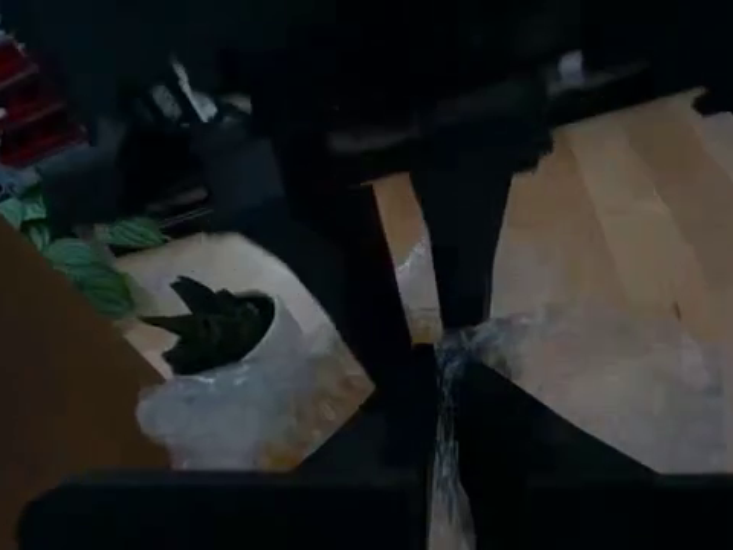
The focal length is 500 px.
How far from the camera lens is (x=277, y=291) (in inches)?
17.25

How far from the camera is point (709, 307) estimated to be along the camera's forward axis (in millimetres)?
253

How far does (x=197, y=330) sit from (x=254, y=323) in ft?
0.097

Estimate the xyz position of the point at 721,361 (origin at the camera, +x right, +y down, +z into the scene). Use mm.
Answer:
(171, 42, 229)

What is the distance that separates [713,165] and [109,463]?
428mm

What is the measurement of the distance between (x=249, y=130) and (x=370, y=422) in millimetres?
82

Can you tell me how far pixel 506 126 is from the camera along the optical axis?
0.338 ft

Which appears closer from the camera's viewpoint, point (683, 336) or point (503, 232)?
point (683, 336)

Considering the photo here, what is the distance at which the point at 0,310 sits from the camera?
238 millimetres

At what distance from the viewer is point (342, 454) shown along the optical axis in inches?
2.38

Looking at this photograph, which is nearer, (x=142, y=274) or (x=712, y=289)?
(x=712, y=289)

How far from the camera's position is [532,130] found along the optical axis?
0.102 meters

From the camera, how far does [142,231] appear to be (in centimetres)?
50.5

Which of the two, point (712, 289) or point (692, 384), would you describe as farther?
point (712, 289)

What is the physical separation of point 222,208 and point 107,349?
211 mm

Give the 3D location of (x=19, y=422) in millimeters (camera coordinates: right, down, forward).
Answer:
(-159, 67, 230)

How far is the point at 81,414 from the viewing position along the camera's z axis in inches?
10.37
